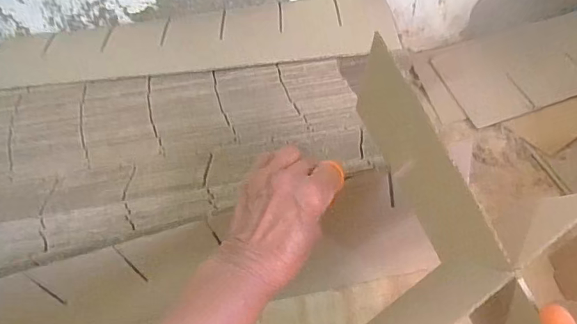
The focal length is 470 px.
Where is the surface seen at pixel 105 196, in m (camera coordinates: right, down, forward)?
(-0.182, 0.036, 0.480)

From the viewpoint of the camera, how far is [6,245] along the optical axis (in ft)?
1.486

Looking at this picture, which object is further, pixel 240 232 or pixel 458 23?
pixel 458 23

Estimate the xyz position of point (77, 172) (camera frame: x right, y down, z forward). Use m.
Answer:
(-0.220, 0.013, 0.507)

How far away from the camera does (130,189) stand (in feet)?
1.589

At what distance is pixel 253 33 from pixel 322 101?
6.86 inches

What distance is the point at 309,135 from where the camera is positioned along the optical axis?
51.5 centimetres

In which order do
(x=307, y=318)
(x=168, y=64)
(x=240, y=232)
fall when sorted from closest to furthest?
(x=240, y=232) < (x=307, y=318) < (x=168, y=64)

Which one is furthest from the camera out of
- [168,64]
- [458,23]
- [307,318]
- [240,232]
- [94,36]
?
[458,23]

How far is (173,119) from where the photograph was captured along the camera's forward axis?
1.838 feet

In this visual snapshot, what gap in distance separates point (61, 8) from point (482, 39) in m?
0.647

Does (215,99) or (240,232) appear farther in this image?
(215,99)

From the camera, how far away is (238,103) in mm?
570

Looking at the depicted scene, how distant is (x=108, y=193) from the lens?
1.584 feet

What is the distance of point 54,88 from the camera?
62.0cm

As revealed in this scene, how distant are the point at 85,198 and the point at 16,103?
0.211 metres

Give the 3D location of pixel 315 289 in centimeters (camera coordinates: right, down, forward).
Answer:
(3.0, 14.4, 51.5)

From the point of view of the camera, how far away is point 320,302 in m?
0.513

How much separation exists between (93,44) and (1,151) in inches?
8.27

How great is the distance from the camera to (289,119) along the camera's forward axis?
53.9cm

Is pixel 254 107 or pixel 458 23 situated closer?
pixel 254 107

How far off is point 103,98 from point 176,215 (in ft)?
0.744

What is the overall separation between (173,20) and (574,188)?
59.3 centimetres
